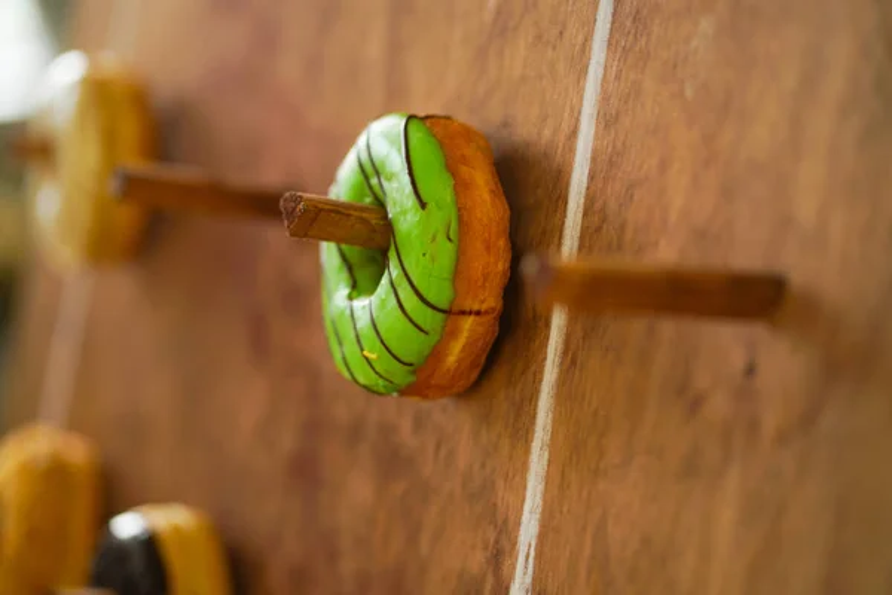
the round pastry at column 422, row 264 len (cm): 8.7
the wooden rod at column 651, row 287 width (cm): 1.2
the round pastry at column 422, row 264 z-depth (cm): 45.6
